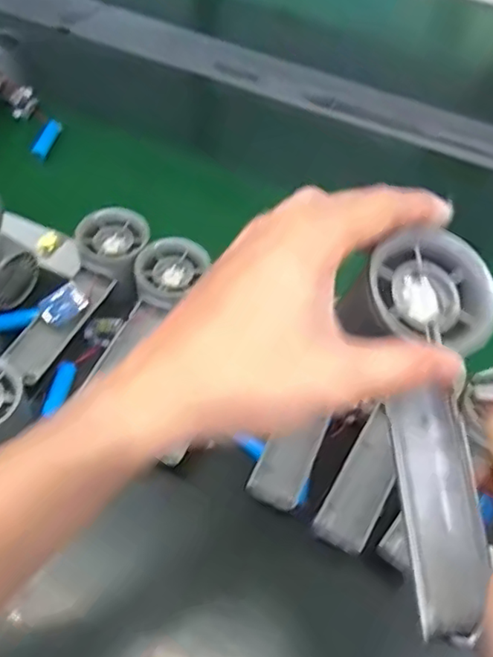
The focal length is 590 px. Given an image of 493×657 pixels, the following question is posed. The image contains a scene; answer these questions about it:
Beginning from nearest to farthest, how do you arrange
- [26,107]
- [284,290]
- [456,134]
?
[284,290] < [26,107] < [456,134]

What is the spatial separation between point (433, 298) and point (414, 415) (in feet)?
0.175

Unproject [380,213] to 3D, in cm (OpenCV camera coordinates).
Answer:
(5.0, -4.3, 22.7)

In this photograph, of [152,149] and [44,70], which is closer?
[44,70]

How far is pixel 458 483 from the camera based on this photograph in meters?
0.250

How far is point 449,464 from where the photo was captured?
0.254m

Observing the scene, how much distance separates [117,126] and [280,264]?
625 mm

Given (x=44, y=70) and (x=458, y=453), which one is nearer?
(x=458, y=453)

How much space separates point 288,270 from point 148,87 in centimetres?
65.1

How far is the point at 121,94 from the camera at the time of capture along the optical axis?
0.745m

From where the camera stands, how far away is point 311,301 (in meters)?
0.208

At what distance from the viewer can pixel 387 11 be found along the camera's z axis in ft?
3.045

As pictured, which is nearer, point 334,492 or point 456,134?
point 334,492

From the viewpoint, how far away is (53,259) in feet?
1.709

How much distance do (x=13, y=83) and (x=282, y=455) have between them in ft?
1.582

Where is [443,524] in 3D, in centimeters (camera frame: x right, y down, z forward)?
(8.3, 8.3, 24.7)

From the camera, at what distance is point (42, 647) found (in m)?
0.436

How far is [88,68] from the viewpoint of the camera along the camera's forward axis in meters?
0.691

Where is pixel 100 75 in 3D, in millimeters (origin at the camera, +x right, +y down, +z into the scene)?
(-174, -299, 707)

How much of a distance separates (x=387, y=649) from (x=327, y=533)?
167mm

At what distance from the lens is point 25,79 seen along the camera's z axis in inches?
24.43

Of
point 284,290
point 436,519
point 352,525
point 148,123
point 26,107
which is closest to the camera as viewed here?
point 284,290

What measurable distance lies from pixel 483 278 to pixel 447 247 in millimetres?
21
